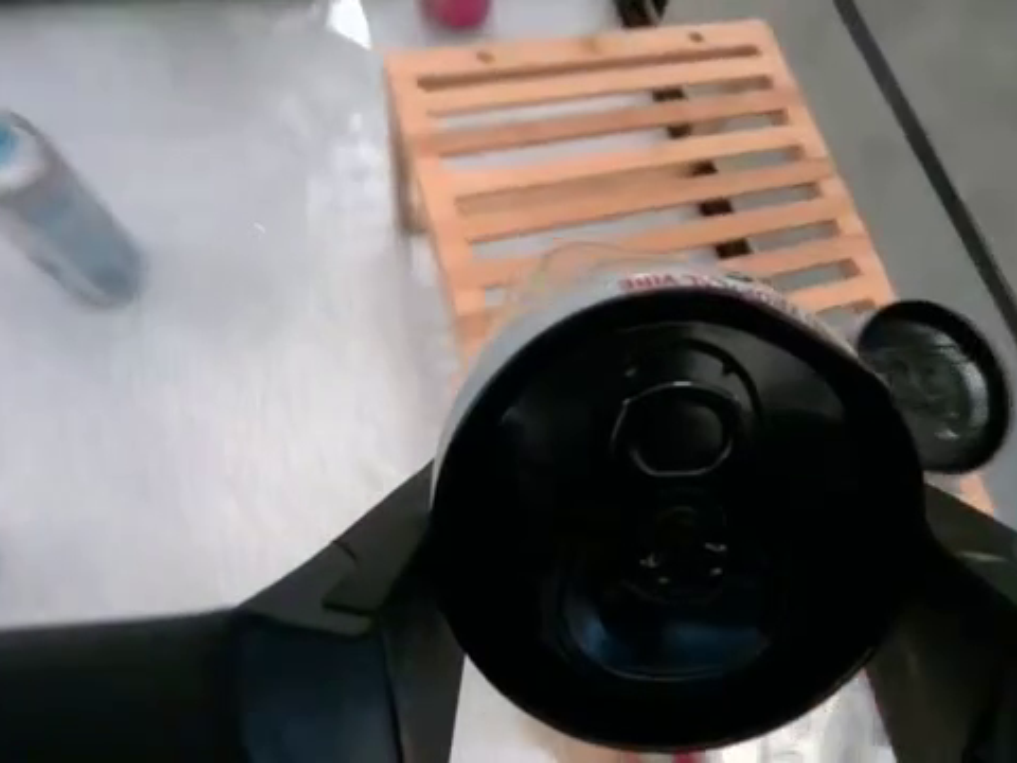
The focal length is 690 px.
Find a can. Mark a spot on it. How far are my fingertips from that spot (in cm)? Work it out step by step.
Where the fingertips would meet: pixel (651, 500), depth ≈ 10.9 cm
Can: pixel (1, 168), depth ≈ 35.2 cm
Forward = object depth - fingertip depth = 35.2 - 10.9 = 24.3 cm
Right of the fingertips ≈ -31.3 cm
Down from the fingertips ≈ -12.9 cm
Straight-line distance = sqrt(forward^2 + right^2 + down^2) = sqrt(24.3^2 + (-31.3)^2 + (-12.9)^2) = 41.7 cm
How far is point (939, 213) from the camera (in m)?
1.689
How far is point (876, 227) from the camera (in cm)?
162.9
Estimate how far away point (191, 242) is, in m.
0.500
